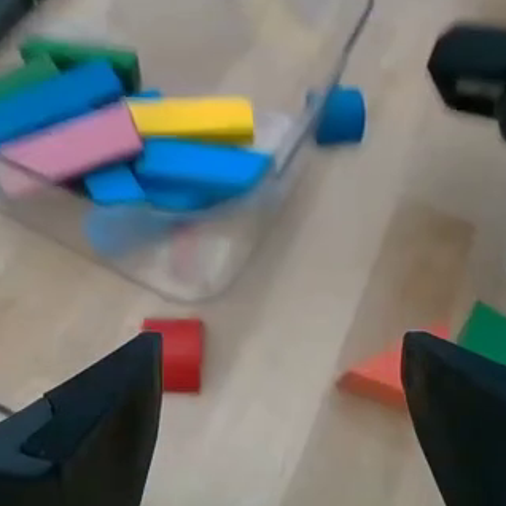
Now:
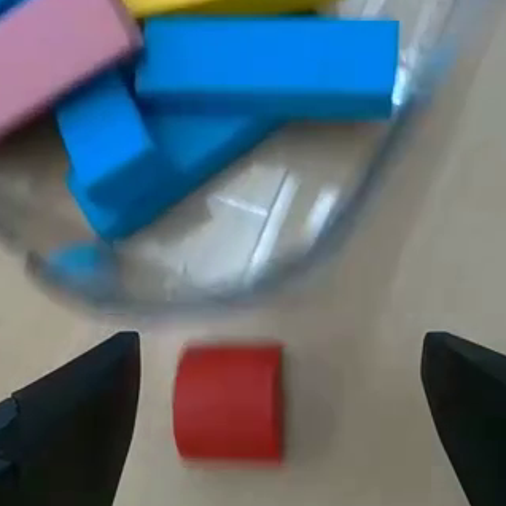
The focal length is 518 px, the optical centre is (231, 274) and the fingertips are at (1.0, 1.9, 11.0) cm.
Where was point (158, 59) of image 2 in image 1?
[151, 158]
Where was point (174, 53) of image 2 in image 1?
[161, 156]
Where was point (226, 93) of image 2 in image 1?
[187, 178]
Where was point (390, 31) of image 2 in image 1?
[269, 158]
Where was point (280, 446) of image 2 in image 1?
[199, 381]
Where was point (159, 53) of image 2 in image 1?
[152, 155]
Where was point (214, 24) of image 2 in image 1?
[183, 145]
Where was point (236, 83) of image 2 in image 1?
[193, 174]
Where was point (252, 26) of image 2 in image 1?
[204, 148]
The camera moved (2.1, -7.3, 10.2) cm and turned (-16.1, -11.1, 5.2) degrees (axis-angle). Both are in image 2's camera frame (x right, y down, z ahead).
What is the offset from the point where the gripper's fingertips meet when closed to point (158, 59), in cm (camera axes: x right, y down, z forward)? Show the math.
In image 1: (151, 158)
Lens distortion: small
With the camera's turn undone = (151, 158) rotated by (16.1, 11.1, -5.2) degrees = (231, -3)
Shift in x = 231 - 158 = 73 px
Pixels from centre = 231 - 231 = 0 px
Depth = (focal length * move right - pixels from centre * move ahead) / shift = (518 * 2.1 - 0 * 10.2) / 73 = (1087.8 - 0) / 73 = 1087.8 / 73 = 14.9 cm
Right of the camera = (x - centre x) * depth / focal length = (158 - 231) * 14.9 / 518 = -2.1 cm
Down from the camera = (y - centre y) * depth / focal length = (59 - 274) * 14.9 / 518 = -6.2 cm
From the fingertips = (right, down, depth) - fingertips = (-2.1, -6.2, 14.9) - (1.0, 1.9, 11.0) = (-3.1, -8.1, 3.9) cm
Between the fingers? no
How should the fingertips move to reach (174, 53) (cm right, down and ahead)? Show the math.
In image 1: (161, 156)
Lens distortion: small
With the camera's turn undone = (161, 156) rotated by (16.1, 11.1, -5.2) degrees = (242, -7)
Shift in x = 242 - 174 = 68 px
Pixels from centre = 242 - 231 = 11 px
Depth = (focal length * move right - pixels from centre * move ahead) / shift = (518 * 2.1 - 11 * 10.2) / 68 = (1087.8 - 112.2) / 68 = 975.6 / 68 = 14.3 cm
Right of the camera = (x - centre x) * depth / focal length = (174 - 231) * 14.3 / 518 = -1.6 cm
Down from the camera = (y - centre y) * depth / focal length = (53 - 274) * 14.3 / 518 = -6.1 cm
From the fingertips = (right, down, depth) - fingertips = (-1.6, -6.1, 14.3) - (1.0, 1.9, 11.0) = (-2.6, -8.0, 3.3) cm
Between the fingers? no
